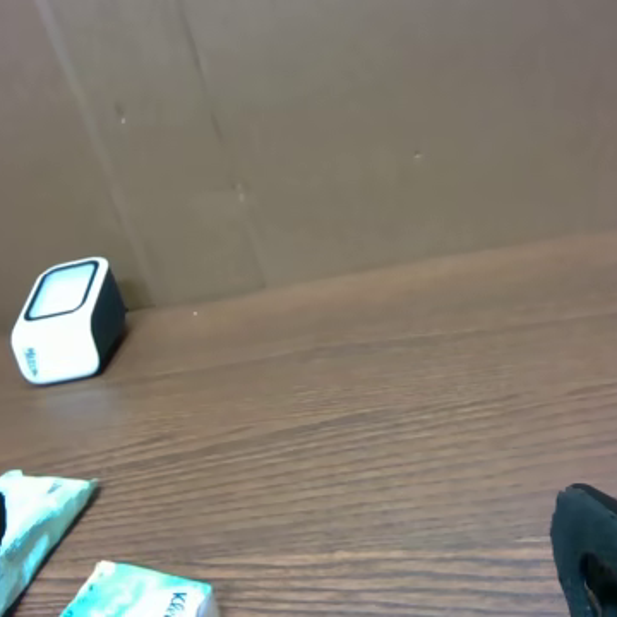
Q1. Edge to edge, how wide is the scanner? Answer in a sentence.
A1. The width across the scanner works out to 4.9 inches.

